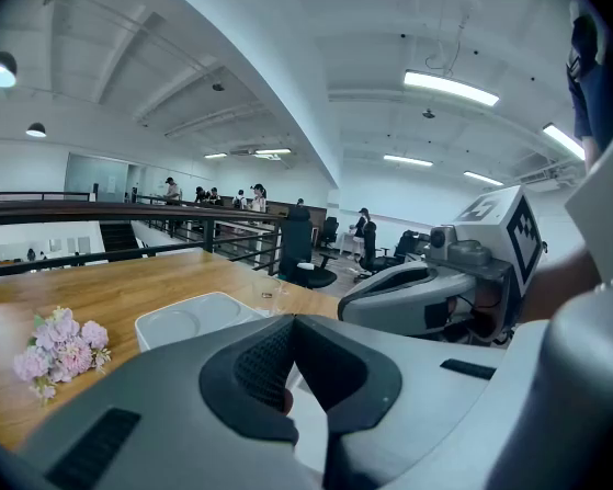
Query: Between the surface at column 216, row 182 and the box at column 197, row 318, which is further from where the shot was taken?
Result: the surface at column 216, row 182
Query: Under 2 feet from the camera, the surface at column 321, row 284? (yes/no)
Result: no
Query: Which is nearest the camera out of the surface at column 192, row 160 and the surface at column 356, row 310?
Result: the surface at column 356, row 310
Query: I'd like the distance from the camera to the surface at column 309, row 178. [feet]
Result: 18.2 feet
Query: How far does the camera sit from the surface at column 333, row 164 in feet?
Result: 13.6 feet
